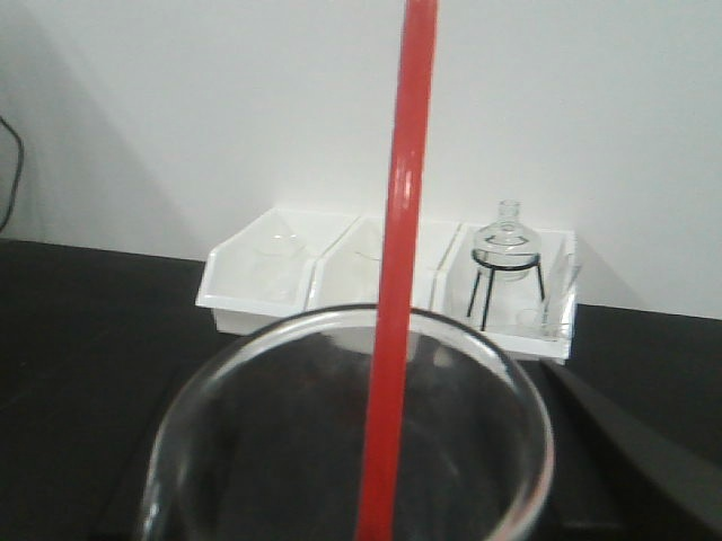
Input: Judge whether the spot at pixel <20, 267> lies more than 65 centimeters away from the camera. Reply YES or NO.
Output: YES
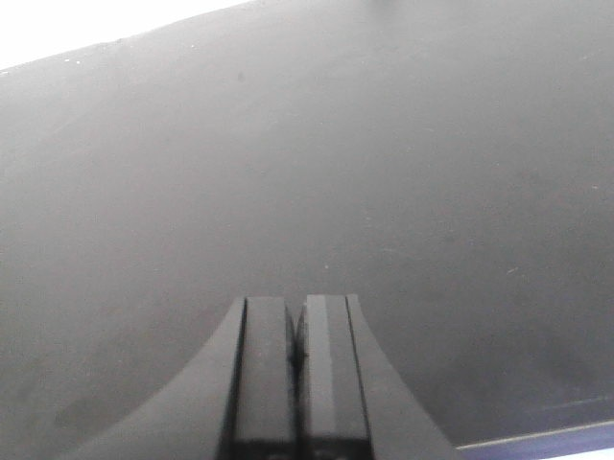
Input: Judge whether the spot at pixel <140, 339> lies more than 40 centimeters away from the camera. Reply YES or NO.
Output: NO
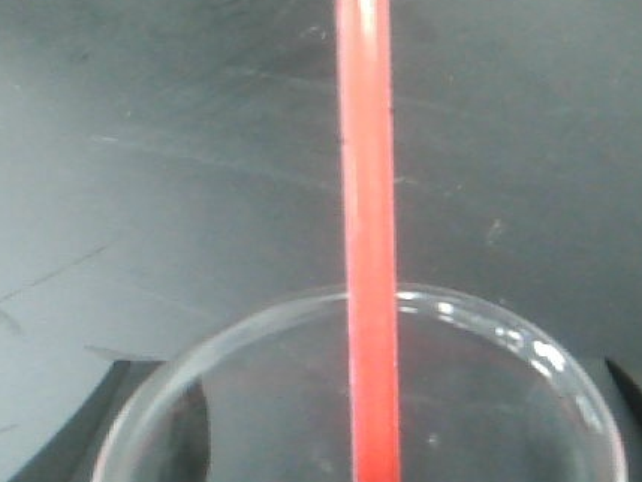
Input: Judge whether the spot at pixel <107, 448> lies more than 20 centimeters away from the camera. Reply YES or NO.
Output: NO
